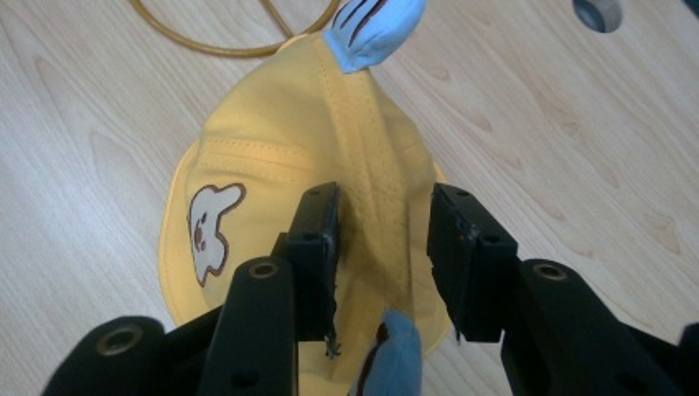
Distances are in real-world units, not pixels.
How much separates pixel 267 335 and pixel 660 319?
12.82 inches

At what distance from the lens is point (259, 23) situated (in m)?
0.253

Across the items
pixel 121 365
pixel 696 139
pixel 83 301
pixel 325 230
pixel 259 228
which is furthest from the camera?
pixel 696 139

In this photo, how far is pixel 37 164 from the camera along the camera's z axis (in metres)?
0.210

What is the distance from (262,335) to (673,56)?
16.68 inches

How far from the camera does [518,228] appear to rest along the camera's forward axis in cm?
25.7

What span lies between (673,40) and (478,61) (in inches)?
7.69

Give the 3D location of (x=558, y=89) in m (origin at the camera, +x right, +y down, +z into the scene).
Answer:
(0.169, -0.087, 0.287)

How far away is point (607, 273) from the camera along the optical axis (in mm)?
262

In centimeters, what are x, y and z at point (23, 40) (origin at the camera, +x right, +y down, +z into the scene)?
(-20.4, -9.8, 22.4)

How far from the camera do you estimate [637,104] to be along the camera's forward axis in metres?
0.298

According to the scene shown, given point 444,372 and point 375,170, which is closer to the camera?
point 375,170

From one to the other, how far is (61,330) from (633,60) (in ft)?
1.513

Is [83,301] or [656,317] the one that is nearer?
[83,301]

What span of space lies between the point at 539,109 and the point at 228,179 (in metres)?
0.251

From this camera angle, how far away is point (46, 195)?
8.19 inches

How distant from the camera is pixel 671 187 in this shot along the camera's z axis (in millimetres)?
288

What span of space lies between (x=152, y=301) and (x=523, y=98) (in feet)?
0.968

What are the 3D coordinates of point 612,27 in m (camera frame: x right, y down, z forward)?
(0.233, -0.150, 0.314)

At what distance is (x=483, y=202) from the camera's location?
25.6 centimetres

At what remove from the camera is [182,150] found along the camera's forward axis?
0.743 ft

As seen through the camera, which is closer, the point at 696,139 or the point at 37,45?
the point at 37,45

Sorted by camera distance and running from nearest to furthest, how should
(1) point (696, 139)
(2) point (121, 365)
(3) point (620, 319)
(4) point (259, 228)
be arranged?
1. (2) point (121, 365)
2. (4) point (259, 228)
3. (3) point (620, 319)
4. (1) point (696, 139)
